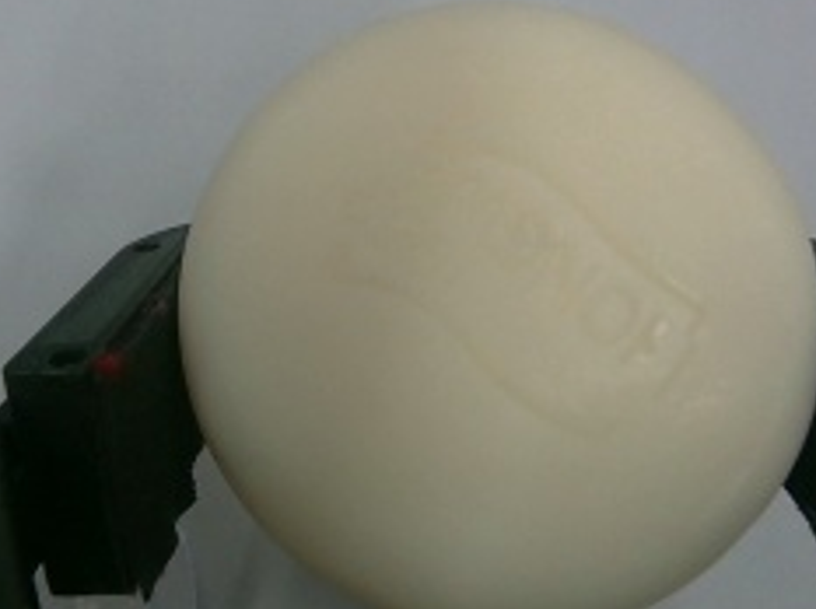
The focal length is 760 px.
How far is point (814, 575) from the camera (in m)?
0.124
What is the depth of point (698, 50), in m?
0.147
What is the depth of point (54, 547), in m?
0.070
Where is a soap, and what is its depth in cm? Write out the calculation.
Location: (502, 320)
Endpoints: (274, 97), (725, 548)
Size in the image = sqrt((725 - 274)^2 + (548 - 97)^2) = 638 px
Real size ≈ 6.1 cm
Distance from the camera = focal length * real size / size in the image = 760 * 6.1 / 638 = 7.3 cm
